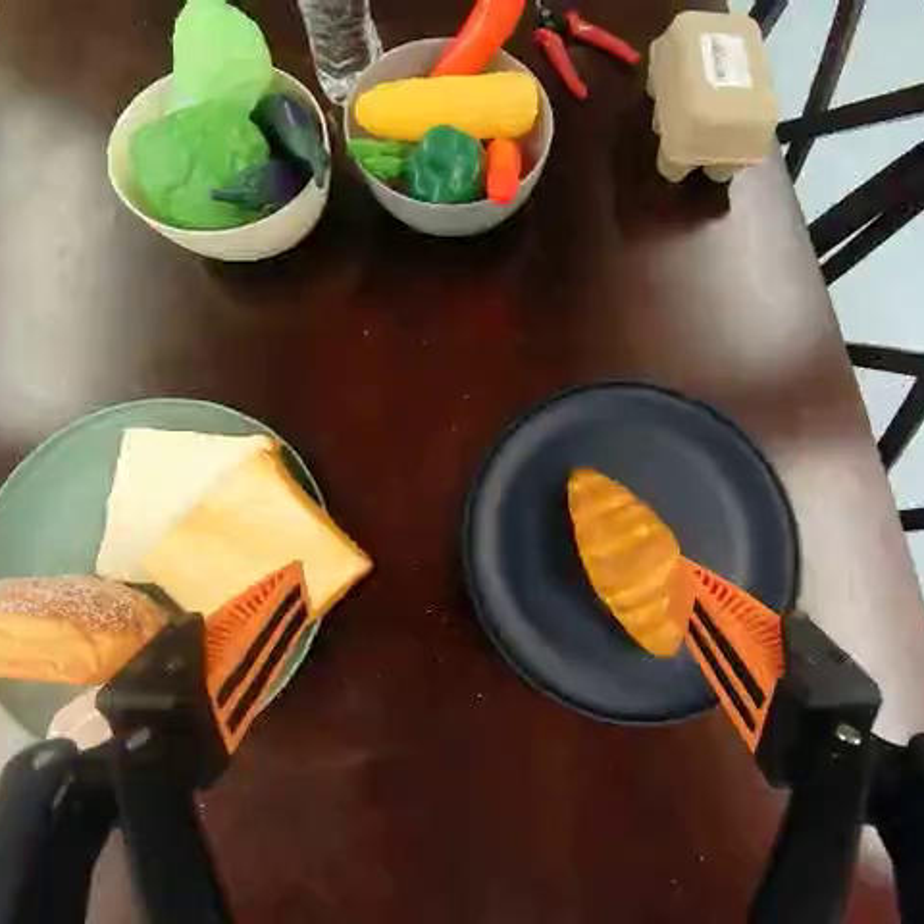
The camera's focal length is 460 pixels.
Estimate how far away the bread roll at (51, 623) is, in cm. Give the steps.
True size: about 6.3 cm
Edge pixels: (51, 578), (51, 680)
Size in the image = 680 - 578 = 102 px
Depth = focal length * true size / size in the image = 460 * 6.3 / 102 = 28.4 cm
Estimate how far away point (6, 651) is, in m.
0.274
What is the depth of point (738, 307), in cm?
41.2
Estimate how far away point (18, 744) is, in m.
0.312
